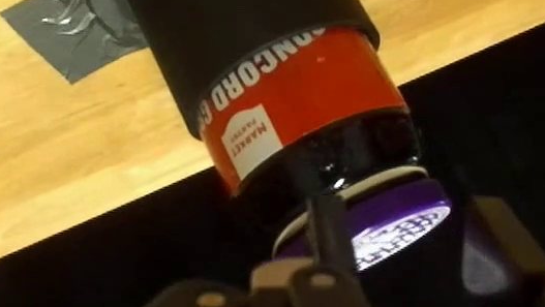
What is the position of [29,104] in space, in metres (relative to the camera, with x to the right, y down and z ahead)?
(-0.112, -0.022, 0.348)

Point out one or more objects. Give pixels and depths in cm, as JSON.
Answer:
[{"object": "bottle", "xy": [327, 112], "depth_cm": 23.9}, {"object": "pale elastic", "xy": [361, 187], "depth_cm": 23.9}]

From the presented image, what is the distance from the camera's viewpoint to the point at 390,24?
44.6 centimetres

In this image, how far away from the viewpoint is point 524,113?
833 millimetres

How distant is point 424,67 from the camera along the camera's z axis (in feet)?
1.77

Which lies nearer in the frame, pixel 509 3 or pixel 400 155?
pixel 400 155

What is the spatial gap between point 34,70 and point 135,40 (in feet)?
0.15

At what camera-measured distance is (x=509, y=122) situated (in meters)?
0.83

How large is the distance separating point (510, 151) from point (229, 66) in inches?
24.89

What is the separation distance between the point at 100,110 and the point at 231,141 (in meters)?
0.16

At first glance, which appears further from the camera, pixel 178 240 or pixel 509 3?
pixel 178 240

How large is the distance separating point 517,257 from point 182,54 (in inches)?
6.13

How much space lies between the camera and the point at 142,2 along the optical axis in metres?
0.27

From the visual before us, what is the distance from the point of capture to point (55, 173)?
0.42 meters

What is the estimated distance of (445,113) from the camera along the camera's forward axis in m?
0.82

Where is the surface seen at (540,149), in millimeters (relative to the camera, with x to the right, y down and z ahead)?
(289, -5, 820)

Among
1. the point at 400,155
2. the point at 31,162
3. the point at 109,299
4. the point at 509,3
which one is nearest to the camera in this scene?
the point at 400,155

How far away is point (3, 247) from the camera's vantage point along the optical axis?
0.48m
